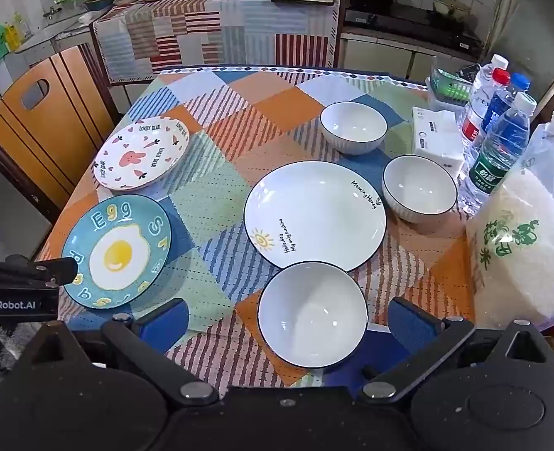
Q: So how much further back is the spot at column 421, row 17 than the spot at column 240, row 333, then?
A. 0.255 metres
B. 0.552 metres
C. 0.375 metres
D. 0.811 metres
A: D
Q: Find the difference in distance from the camera, the spot at column 263, row 9 versus the spot at column 371, row 184.
A. 0.983 metres
B. 0.666 metres
C. 1.450 metres
D. 2.140 metres
A: B
Q: Which has the lower depth value, the spot at column 302, row 348 or the spot at column 307, row 160?
A. the spot at column 302, row 348
B. the spot at column 307, row 160
A: A
Q: Looking at this photo, what's the depth of the spot at column 257, row 229?
A. 0.127 metres
B. 0.234 metres
C. 0.432 metres
A: C
